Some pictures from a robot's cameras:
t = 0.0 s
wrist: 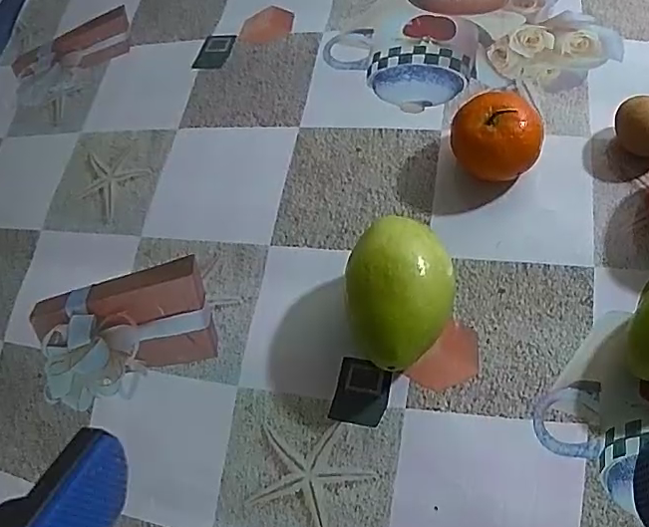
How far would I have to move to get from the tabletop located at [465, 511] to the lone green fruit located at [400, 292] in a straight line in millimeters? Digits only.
80
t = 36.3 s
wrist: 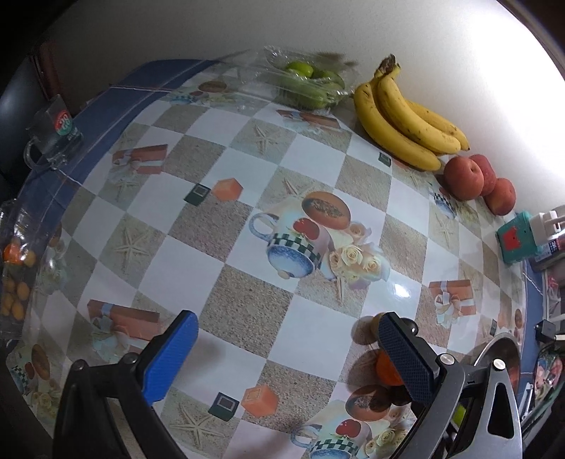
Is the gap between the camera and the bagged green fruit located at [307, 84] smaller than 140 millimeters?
No
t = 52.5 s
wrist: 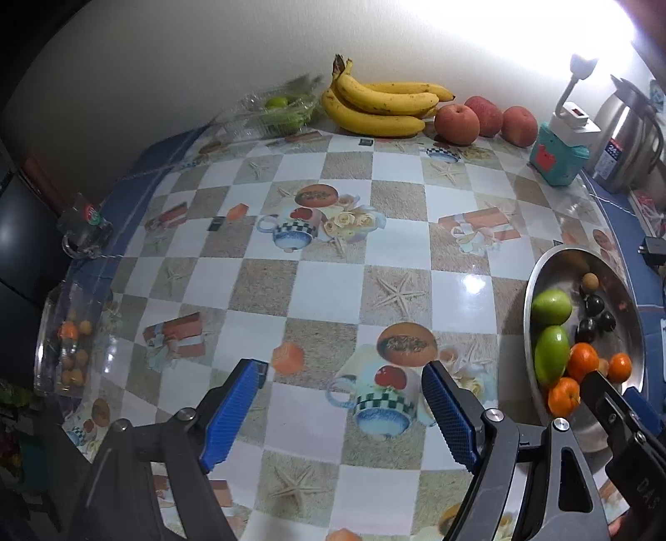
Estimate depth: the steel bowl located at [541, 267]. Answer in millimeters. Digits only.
192
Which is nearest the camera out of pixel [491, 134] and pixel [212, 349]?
pixel [212, 349]
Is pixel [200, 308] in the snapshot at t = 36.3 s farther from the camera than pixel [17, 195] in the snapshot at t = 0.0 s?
No
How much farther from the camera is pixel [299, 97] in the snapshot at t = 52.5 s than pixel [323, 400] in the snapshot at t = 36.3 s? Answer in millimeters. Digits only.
215
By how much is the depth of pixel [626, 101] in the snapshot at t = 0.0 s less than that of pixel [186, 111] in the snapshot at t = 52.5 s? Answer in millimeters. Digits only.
199
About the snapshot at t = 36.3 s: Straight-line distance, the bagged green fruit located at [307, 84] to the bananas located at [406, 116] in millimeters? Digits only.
145
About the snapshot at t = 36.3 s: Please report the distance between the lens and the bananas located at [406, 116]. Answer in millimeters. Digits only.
222
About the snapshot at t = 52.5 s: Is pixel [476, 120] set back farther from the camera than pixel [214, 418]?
Yes
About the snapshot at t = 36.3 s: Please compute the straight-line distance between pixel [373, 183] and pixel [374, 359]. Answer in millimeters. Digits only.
197
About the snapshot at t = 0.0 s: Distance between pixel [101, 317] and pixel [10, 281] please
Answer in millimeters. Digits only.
68
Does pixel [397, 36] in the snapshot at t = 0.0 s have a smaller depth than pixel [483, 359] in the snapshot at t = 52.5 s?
No
